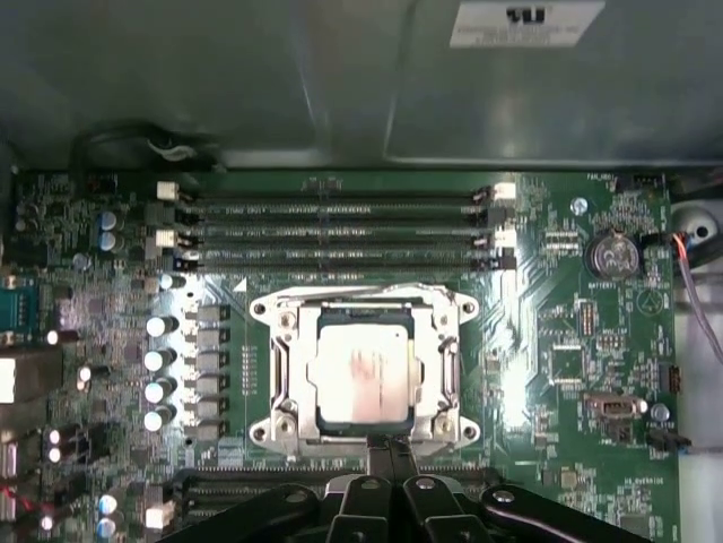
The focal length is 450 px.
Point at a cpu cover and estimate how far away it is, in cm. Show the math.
Pixel: (290, 373)
Endpoints: (270, 372), (459, 367)
Size in pixels = √((459 - 270)² + (372 - 367)²) = 189 px
Actual size ≈ 8.3 cm
Depth = focal length × actual size / size in pixels = 450 × 8.3 / 189 = 19.8 cm
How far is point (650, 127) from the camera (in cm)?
16.0
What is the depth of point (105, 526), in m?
0.19
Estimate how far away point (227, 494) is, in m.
0.19
